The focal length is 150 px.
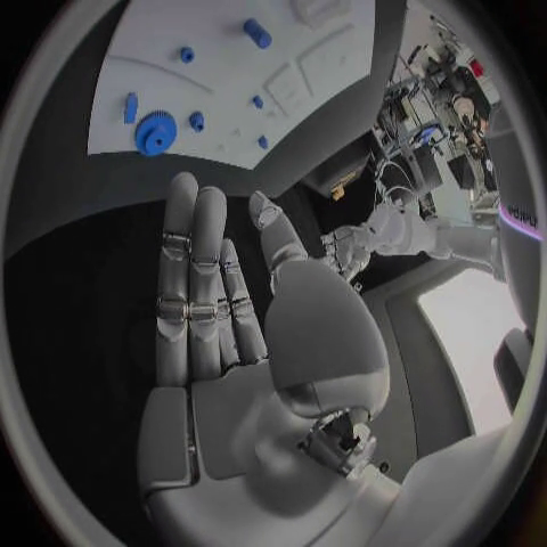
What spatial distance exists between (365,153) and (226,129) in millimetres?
1352

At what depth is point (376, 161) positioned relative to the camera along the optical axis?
104.6cm

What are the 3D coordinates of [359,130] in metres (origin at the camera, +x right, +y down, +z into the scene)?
(0.374, -0.473, 0.465)

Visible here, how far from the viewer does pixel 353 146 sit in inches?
40.31

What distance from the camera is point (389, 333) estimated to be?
5.447ft

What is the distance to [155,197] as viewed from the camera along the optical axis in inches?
10.33

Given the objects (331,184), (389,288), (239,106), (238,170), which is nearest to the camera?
(239,106)

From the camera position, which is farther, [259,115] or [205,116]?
[259,115]

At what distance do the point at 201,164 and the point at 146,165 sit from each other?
11.7 cm

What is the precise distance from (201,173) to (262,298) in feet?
2.076

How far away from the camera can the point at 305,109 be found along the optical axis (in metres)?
0.266

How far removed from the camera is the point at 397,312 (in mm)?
1712

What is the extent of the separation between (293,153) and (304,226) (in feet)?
4.933

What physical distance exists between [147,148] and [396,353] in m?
2.411

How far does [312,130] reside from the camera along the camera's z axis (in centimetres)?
36.8

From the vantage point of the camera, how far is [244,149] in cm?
30.7

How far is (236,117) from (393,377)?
7.485 feet

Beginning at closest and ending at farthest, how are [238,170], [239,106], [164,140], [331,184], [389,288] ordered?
[164,140]
[239,106]
[238,170]
[331,184]
[389,288]

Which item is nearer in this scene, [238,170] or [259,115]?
[259,115]

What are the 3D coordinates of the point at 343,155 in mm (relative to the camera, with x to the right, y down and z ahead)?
(649, -823, 1099)

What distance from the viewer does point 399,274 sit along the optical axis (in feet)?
6.564

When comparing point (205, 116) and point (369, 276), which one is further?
point (369, 276)

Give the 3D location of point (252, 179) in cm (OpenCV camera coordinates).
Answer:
(-5.5, -25.0, 47.3)
